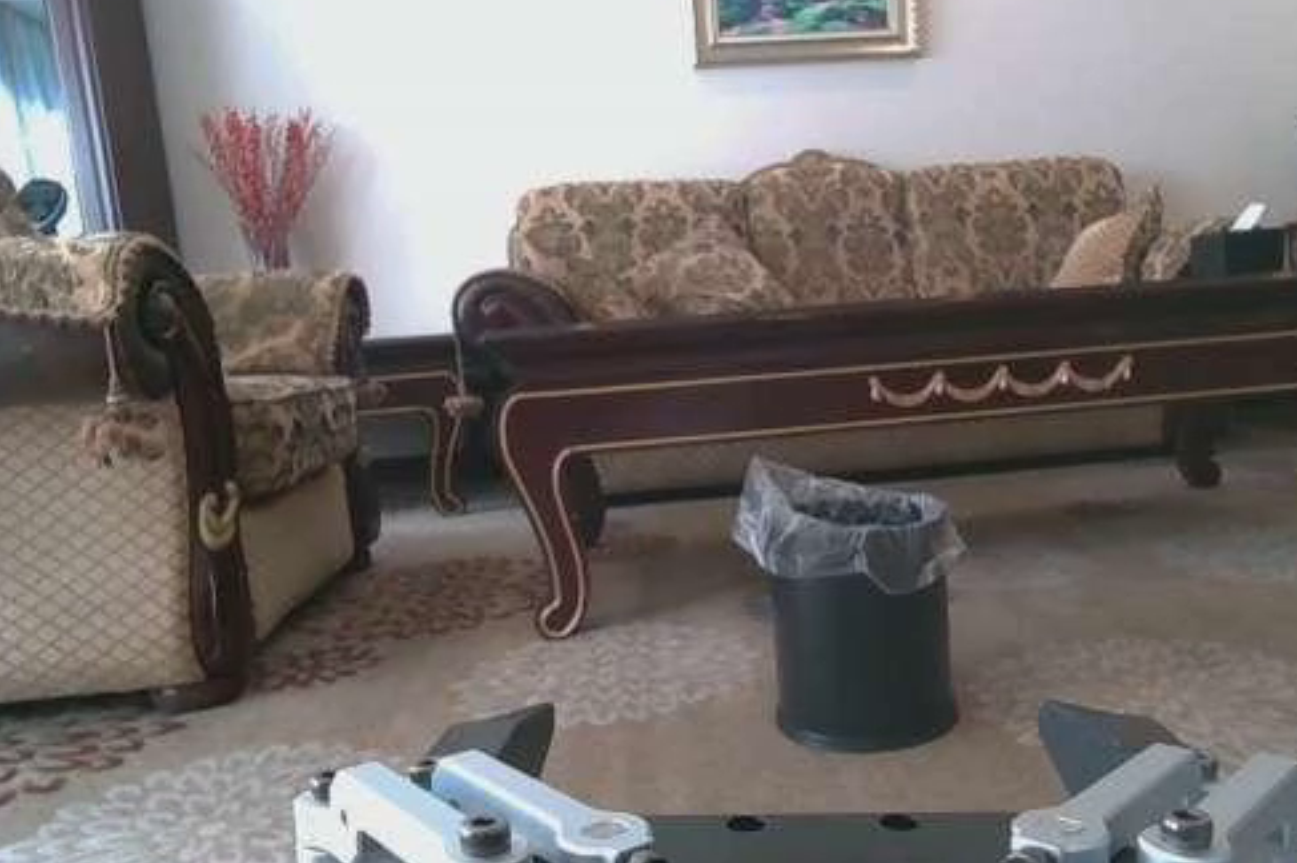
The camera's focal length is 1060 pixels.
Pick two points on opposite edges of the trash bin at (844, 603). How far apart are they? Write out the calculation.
Actual size ≈ 33.6 cm
Edge pixels: (838, 749), (850, 486)
Apparent size = √((850 - 838)² + (749 - 486)²) = 263 px
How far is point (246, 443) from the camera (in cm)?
165.5
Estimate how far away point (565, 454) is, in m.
1.680
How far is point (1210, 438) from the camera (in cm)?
257.1
